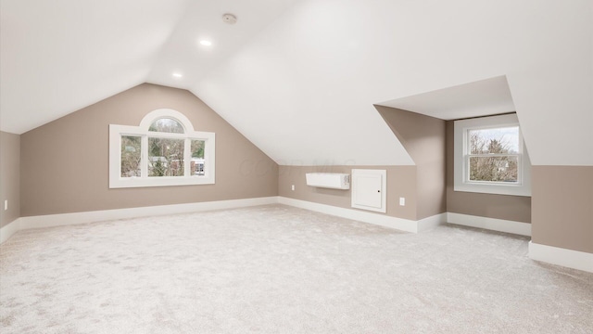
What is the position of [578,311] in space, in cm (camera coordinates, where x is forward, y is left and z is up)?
(193, -197, -101)

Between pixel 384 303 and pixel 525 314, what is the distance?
935mm

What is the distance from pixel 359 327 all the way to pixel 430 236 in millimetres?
2634

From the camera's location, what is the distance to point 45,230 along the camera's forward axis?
4086mm

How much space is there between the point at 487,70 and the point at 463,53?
0.94ft

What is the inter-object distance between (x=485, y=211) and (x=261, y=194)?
450 cm

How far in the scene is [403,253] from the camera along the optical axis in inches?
123

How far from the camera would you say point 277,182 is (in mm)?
7031

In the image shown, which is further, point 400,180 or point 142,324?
point 400,180

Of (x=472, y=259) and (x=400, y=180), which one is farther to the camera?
(x=400, y=180)

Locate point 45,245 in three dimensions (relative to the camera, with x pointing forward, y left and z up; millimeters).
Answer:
(3344, 3044, -951)

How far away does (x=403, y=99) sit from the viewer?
3346 mm

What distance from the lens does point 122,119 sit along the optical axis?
500cm

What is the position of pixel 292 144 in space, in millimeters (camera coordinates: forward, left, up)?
(5609, 85, 463)

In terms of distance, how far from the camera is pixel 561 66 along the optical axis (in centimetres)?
217

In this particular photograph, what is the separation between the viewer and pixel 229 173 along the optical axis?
6.21 m

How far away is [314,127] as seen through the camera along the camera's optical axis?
465 cm

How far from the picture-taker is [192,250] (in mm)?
3170

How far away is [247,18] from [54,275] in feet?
9.98

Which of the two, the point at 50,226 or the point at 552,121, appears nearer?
the point at 552,121

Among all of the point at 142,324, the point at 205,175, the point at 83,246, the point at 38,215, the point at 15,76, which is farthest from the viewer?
the point at 205,175

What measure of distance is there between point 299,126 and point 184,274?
3074 mm

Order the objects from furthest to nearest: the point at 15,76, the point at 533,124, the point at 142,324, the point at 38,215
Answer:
the point at 38,215 → the point at 533,124 → the point at 15,76 → the point at 142,324
